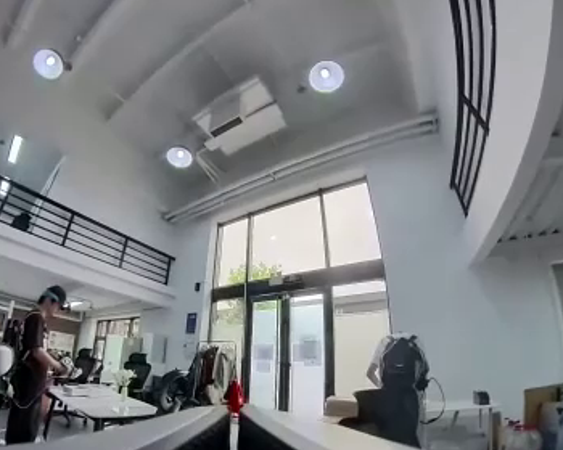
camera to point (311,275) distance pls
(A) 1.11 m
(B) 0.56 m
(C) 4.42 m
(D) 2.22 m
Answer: C
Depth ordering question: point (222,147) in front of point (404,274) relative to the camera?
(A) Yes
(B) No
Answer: B
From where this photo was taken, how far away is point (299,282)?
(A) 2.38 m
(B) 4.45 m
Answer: B
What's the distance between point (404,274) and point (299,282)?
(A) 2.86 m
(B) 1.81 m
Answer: B
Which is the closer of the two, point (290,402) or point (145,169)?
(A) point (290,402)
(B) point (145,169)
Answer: A
